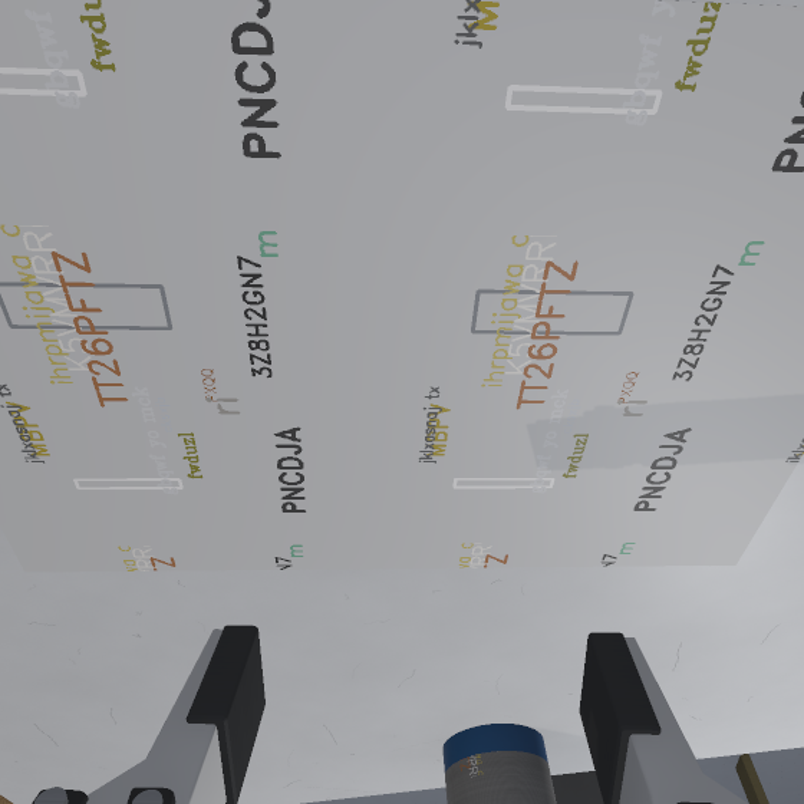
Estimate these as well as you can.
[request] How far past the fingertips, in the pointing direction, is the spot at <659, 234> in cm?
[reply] 7.7
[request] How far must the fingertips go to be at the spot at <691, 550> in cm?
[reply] 18.0
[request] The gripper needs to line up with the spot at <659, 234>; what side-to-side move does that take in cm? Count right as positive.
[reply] 6.5
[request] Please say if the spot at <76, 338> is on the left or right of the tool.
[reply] left
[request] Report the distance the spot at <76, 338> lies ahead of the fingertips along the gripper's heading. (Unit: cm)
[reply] 7.5
